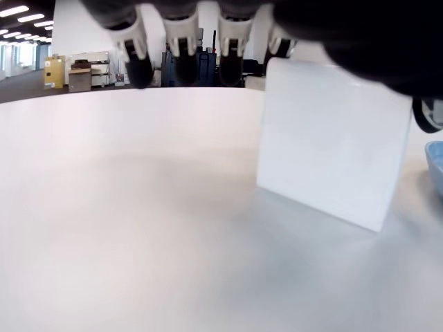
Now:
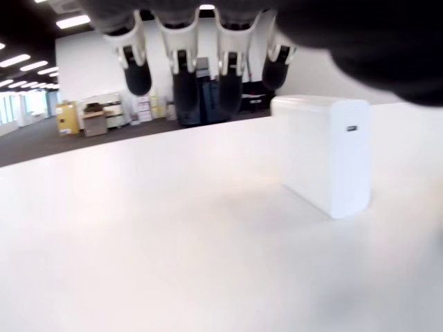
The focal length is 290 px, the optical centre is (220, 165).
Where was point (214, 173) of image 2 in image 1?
[195, 127]
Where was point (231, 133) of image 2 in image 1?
[215, 98]
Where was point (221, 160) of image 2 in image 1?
[202, 118]
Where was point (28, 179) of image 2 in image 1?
[17, 118]
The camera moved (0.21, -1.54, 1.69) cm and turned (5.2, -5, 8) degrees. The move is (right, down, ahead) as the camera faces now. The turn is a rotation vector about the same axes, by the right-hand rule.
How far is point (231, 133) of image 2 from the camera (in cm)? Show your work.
Match in image 1: (215, 98)
Lens distortion: small
Corrected for the turn = (215, 98) rotated by (-5.2, 5, -8) degrees = (233, 125)
Shift in y = 125 - 133 = -8 px, too small to triangulate
Depth: about 40.2 cm
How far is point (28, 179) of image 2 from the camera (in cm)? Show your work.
Match in image 1: (17, 118)
Lens distortion: too large to triangulate
Depth: about 28.0 cm
